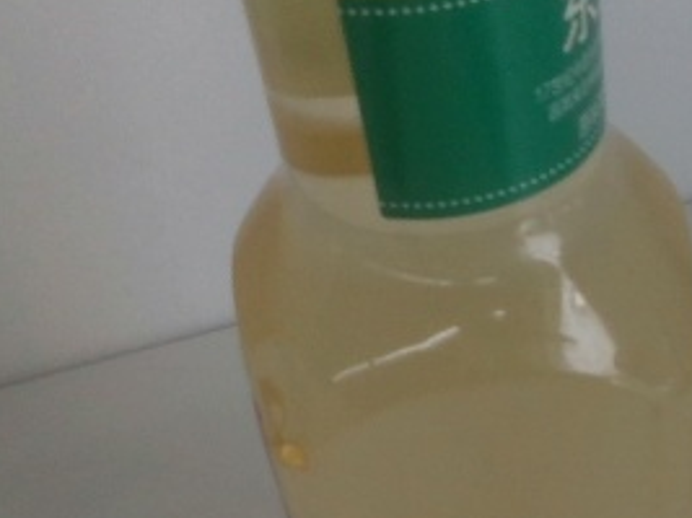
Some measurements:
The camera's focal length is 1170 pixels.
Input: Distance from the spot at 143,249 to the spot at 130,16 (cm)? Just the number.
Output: 7.3
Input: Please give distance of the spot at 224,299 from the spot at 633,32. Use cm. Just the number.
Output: 14.9
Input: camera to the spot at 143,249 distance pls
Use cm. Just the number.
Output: 35.7
